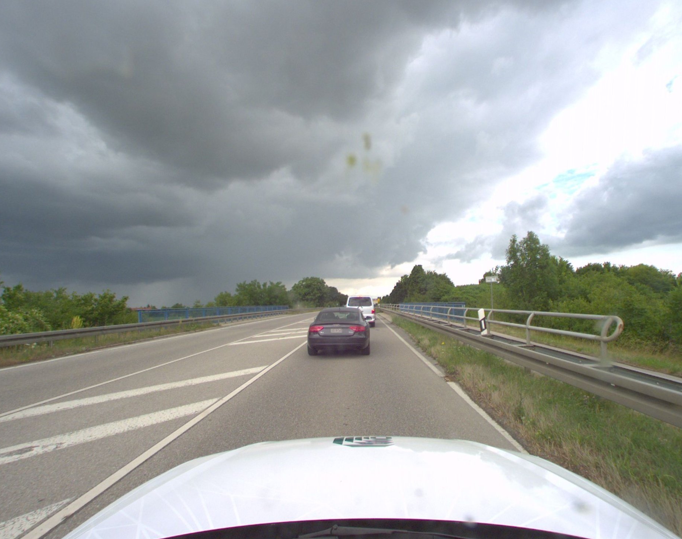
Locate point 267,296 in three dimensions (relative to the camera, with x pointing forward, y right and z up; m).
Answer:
(50.90, -10.22, -3.84)

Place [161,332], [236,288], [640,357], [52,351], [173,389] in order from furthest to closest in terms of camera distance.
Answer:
[236,288], [161,332], [52,351], [640,357], [173,389]

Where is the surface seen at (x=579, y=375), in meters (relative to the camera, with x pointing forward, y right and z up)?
(4.09, 2.87, -1.25)

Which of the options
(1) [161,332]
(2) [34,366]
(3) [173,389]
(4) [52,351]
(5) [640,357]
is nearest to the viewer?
(3) [173,389]

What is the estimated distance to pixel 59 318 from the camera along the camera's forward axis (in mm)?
15387

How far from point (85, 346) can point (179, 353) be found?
3718mm

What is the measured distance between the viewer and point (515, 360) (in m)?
5.78

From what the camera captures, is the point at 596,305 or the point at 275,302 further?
the point at 275,302

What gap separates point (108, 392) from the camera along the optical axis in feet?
21.1

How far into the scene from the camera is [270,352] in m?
11.4

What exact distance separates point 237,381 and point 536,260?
49.9ft

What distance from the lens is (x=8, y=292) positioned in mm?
15666

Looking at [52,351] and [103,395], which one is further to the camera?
[52,351]

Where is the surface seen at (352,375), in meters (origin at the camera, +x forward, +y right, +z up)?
(7.42, 0.25, -2.21)

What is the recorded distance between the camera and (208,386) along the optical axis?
673 cm

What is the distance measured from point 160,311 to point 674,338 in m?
21.7

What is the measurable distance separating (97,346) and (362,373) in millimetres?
10542

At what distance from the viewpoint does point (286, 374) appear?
7.64 meters

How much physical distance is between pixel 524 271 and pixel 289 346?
39.9 ft

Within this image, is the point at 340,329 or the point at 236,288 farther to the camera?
the point at 236,288

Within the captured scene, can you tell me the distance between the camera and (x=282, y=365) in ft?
28.9

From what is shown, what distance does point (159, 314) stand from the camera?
20.2m

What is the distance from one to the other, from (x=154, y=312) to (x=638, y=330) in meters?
21.1
